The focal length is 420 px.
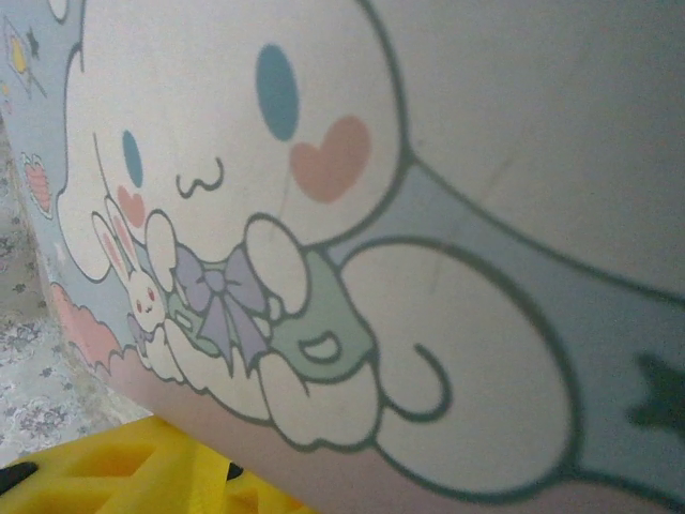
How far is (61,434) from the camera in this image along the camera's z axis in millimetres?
544

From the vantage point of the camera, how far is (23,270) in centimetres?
54.5

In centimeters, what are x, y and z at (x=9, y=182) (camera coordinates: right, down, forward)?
(-44.5, -10.0, 55.0)

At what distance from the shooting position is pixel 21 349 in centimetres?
53.1

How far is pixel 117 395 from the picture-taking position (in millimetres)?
376

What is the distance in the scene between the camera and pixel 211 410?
2.81 inches

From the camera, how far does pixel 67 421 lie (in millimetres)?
551

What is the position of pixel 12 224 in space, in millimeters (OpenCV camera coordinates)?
(-437, -44, 545)

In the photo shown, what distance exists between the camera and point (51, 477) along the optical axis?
6.1 centimetres

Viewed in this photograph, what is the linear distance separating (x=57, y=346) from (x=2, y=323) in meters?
0.07

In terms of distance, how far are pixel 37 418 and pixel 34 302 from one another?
0.487ft

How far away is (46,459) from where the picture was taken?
65mm

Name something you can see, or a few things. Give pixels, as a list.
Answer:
- cartoon-printed tin (482, 162)
